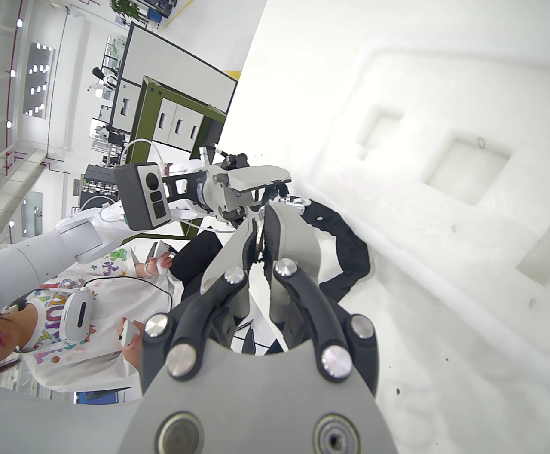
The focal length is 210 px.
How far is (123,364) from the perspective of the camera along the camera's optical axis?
654 mm

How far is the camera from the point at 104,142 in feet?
15.796

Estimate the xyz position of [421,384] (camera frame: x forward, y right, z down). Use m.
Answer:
(0.197, 0.162, 0.173)

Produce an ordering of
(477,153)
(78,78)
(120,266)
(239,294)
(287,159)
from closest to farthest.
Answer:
(239,294) < (477,153) < (287,159) < (120,266) < (78,78)

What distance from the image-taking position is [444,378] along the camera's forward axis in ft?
0.597

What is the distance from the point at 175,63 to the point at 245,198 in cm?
167.6

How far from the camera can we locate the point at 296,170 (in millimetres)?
351

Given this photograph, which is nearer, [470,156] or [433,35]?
[470,156]

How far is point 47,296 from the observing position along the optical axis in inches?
23.54

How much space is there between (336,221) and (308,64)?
29.5 cm

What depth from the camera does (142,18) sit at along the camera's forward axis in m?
4.147

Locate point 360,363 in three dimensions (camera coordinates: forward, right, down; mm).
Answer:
(65, 31, 47)

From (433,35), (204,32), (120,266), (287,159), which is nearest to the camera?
(433,35)

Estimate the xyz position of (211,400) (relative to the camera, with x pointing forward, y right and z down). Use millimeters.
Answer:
(55, -16, 51)

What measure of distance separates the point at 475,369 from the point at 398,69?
0.305 m

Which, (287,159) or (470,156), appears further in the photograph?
(287,159)

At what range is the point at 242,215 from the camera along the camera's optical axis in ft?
0.760

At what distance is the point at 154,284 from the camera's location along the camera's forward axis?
0.806 m

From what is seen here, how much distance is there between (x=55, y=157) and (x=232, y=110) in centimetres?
702.4

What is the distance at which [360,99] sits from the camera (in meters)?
0.239

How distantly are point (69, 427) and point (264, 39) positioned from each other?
30.18 inches

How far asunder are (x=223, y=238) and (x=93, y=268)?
60.1cm
